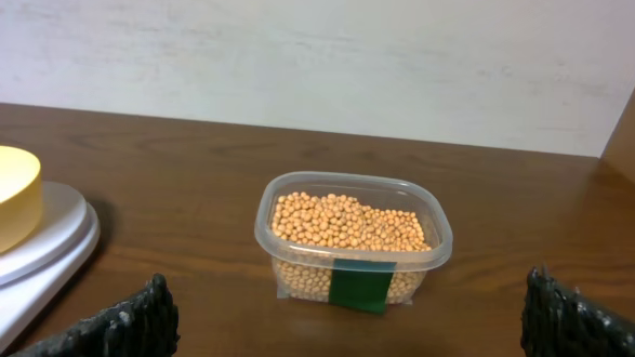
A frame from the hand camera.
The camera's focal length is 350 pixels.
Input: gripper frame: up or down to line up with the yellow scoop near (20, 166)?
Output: down
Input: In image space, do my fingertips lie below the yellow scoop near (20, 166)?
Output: yes
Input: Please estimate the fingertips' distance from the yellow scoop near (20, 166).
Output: 12.7 in
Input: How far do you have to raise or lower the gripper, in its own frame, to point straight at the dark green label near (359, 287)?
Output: 4.5 in down
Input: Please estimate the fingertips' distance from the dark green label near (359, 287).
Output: 7.3 in
